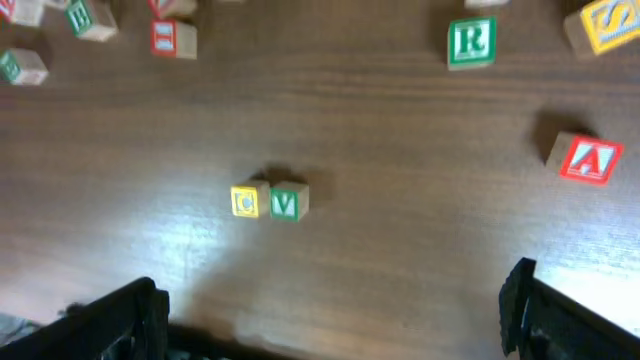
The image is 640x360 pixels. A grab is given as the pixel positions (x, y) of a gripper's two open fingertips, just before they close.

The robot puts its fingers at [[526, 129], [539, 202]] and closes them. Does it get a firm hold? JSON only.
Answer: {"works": false, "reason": "slips"}

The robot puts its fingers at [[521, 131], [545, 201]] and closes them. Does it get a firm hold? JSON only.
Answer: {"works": false, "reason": "slips"}

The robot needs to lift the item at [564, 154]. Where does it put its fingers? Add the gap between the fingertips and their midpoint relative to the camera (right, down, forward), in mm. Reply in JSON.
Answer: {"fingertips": [[550, 121], [572, 194]], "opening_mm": 62, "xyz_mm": [193, -16, 253]}

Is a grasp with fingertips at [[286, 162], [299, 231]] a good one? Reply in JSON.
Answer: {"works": true}

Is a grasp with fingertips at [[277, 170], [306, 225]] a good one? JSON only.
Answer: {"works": true}

